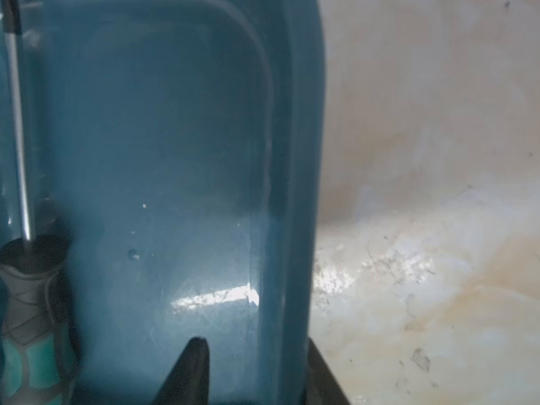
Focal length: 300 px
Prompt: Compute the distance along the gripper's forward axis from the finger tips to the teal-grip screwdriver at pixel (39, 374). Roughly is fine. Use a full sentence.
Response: The forward distance from the fingertips along the gripper's pointing direction to the teal-grip screwdriver at pixel (39, 374) is 1 inch.

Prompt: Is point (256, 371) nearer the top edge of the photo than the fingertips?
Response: No.

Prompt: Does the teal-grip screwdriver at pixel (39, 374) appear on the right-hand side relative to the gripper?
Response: No

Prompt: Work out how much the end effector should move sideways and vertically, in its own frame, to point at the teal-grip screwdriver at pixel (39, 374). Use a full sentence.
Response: To line the gripper up with the teal-grip screwdriver at pixel (39, 374) in its own frame, it should move 0.103 m left and 0.058 m down.

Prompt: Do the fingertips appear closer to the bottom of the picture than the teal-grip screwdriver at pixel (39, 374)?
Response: No.

